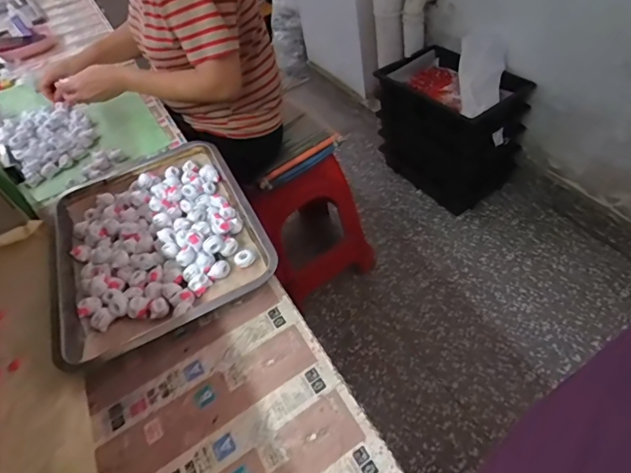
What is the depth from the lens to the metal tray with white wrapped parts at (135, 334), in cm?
60.1
